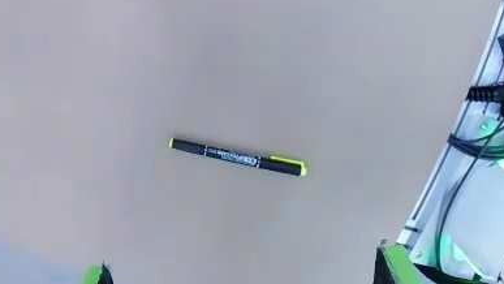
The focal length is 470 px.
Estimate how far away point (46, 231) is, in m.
0.489
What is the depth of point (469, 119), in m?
0.572
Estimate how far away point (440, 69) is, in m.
0.420
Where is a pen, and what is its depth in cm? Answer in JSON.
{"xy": [237, 158], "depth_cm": 44.4}
